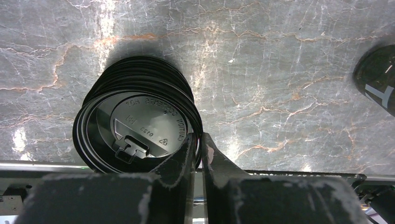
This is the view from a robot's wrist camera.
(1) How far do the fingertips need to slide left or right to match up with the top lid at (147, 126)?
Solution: Roughly 4.1 cm left.
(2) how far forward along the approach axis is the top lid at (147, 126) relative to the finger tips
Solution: Close to 1.3 cm.
